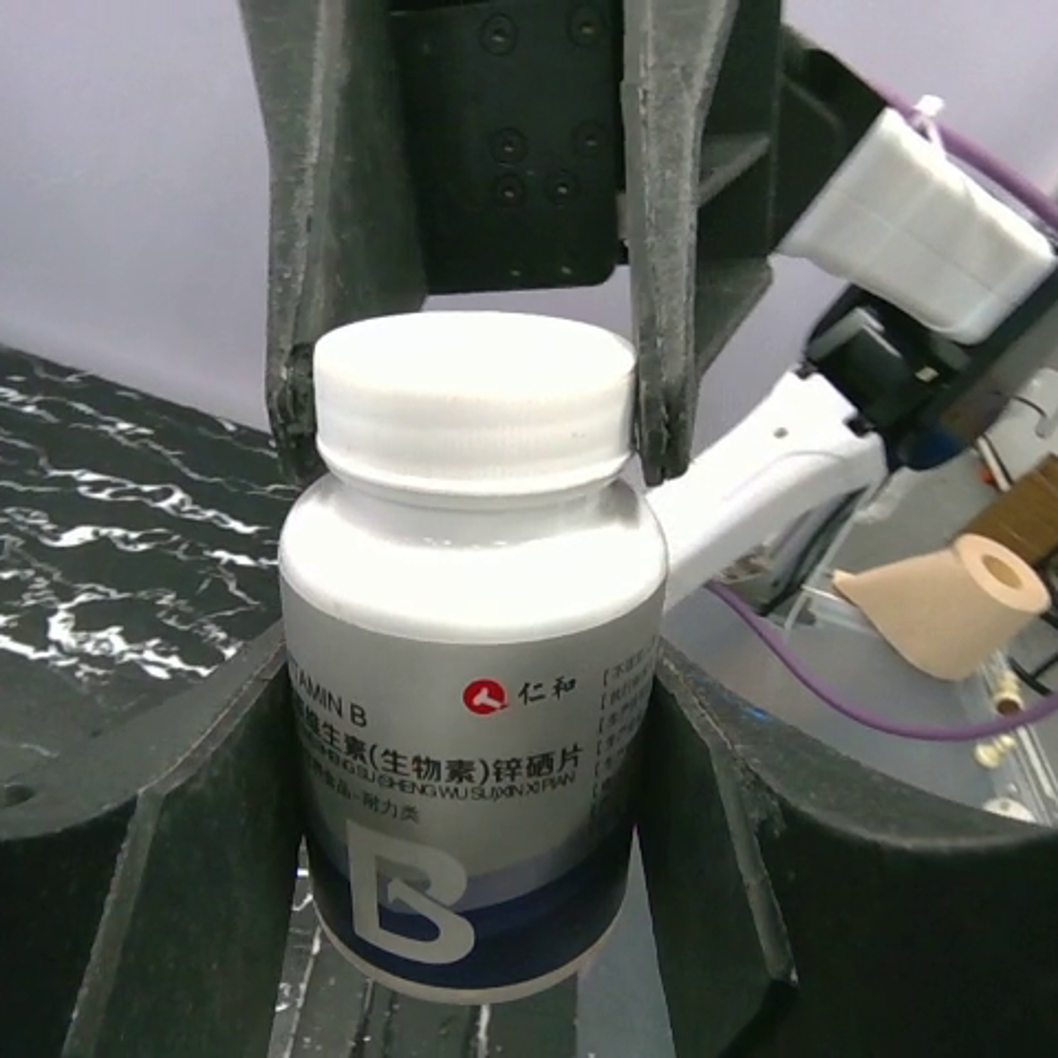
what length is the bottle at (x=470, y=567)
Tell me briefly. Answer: The longest side of the bottle at (x=470, y=567) is approximately 91 mm.
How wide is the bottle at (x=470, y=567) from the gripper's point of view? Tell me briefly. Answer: Edge to edge, the bottle at (x=470, y=567) spans 45 mm.
